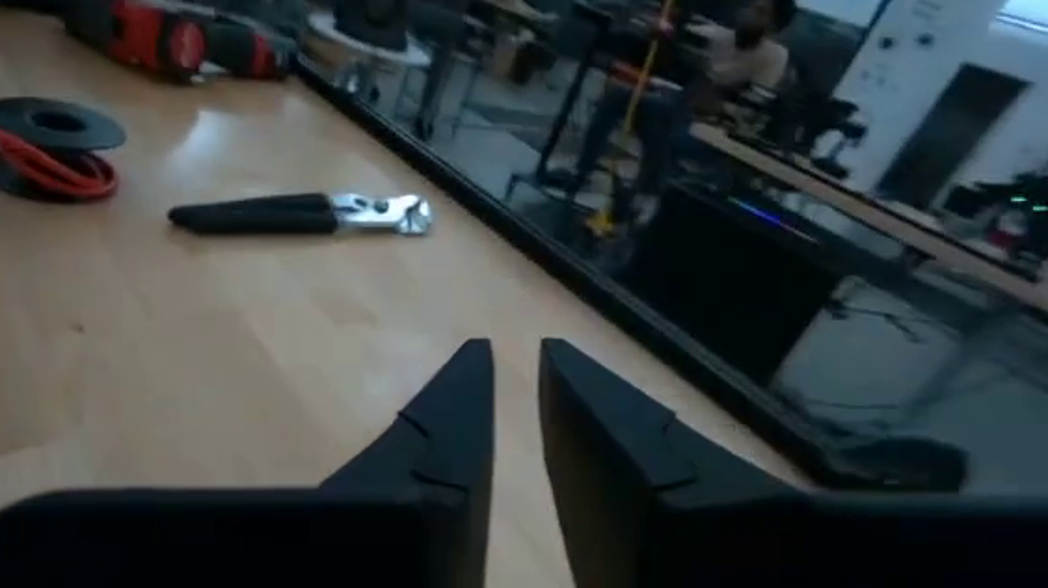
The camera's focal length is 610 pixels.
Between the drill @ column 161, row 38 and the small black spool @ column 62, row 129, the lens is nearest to the small black spool.
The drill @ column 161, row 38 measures 2.3 inches across.
